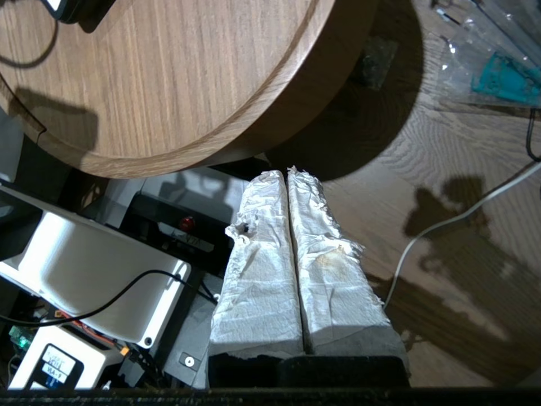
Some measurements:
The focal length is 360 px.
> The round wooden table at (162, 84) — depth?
about 28.6 centimetres
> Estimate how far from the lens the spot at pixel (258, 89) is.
about 25.6 centimetres
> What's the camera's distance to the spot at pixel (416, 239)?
about 82.8 centimetres
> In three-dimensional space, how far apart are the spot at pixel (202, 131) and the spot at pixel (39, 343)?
about 44.1 centimetres
